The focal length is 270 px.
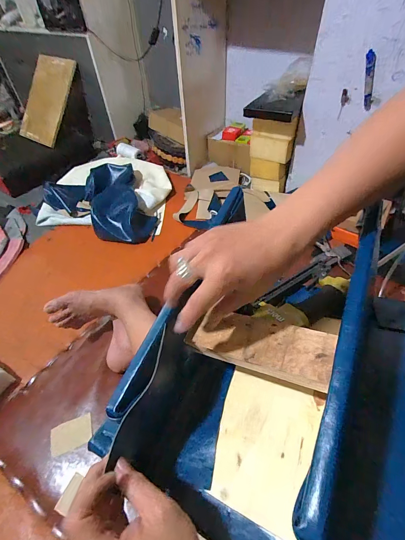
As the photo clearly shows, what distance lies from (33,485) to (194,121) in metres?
1.29

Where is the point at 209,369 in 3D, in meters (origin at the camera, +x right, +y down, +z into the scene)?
(0.011, 0.151, 0.414)

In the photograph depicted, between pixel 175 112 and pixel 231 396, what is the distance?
1.29m

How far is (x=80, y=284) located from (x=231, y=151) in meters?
0.82

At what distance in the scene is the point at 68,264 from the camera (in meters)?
0.93

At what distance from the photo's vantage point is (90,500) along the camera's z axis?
0.736 ft

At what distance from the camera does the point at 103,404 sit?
62.2 centimetres

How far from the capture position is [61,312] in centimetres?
63.9

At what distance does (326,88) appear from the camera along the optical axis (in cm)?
80.4

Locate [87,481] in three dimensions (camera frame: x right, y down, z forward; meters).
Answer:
(-0.104, 0.191, 0.246)

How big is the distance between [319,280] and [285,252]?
0.26 meters

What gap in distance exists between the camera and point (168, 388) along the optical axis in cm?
39.7

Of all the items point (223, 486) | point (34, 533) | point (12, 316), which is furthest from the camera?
point (12, 316)

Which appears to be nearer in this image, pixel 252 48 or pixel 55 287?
pixel 55 287

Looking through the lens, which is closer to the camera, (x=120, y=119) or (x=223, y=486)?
(x=223, y=486)

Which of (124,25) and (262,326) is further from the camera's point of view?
(124,25)

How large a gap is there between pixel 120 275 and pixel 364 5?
3.119 feet

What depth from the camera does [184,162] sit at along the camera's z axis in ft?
4.04

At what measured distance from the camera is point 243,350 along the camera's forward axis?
0.34m

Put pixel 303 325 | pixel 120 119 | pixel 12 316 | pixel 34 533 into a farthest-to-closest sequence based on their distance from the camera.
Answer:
pixel 120 119, pixel 12 316, pixel 34 533, pixel 303 325

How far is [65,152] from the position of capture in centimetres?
140.3

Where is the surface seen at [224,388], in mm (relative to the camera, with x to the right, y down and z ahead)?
(32, 173, 398)

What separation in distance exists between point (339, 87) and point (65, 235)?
39.44 inches
